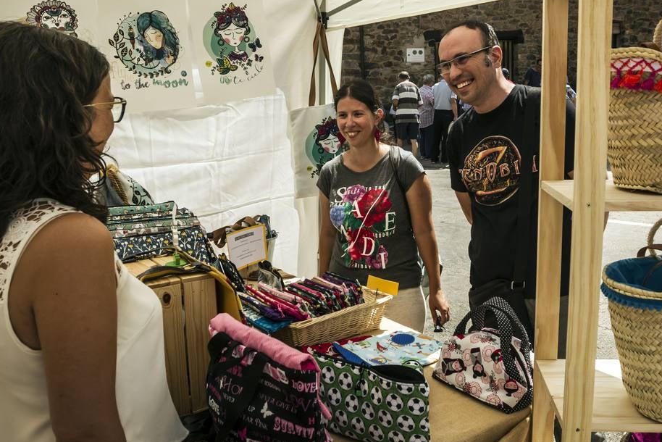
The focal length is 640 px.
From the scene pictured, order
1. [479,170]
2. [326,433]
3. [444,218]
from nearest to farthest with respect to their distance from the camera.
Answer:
1. [326,433]
2. [479,170]
3. [444,218]

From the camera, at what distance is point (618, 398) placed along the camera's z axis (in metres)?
1.31

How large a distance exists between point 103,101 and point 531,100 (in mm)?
1544

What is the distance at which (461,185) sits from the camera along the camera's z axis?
8.78ft

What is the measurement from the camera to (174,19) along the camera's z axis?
351 cm

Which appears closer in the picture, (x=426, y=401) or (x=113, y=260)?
(x=113, y=260)

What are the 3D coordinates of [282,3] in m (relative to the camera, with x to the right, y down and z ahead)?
(-0.29, -1.28, 3.76)

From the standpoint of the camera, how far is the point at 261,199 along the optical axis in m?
3.98

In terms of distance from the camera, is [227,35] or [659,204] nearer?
[659,204]

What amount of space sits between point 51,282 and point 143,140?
2549mm

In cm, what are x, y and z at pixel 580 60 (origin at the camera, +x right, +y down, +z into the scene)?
(45, -29, 110)

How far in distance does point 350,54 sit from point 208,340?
41.3ft

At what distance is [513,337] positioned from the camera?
1.64 meters

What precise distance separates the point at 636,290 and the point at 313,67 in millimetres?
3092

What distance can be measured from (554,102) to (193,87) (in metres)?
2.60

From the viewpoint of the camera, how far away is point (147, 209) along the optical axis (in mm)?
2121

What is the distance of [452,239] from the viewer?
632cm

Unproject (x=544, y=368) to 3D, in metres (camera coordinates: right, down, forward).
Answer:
(0.53, 0.36, 1.55)

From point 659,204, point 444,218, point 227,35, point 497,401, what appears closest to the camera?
point 659,204

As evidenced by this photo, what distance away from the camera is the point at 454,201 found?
820cm

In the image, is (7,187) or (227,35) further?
(227,35)

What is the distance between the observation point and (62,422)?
115 cm

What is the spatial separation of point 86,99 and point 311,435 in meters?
0.77
